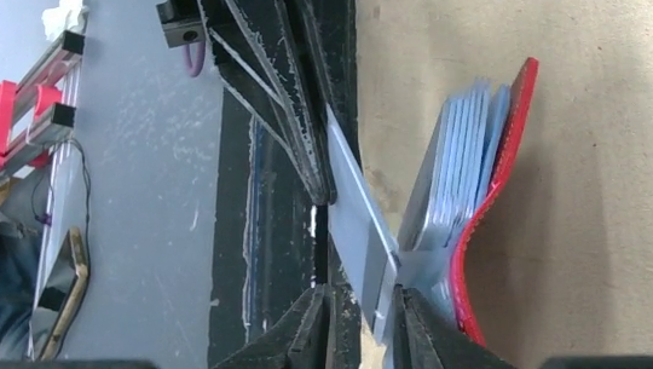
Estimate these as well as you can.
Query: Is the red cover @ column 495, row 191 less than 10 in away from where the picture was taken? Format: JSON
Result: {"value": true}
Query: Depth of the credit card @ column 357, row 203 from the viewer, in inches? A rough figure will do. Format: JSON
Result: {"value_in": 7}
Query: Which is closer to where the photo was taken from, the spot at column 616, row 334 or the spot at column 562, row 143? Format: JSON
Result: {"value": "spot at column 616, row 334"}
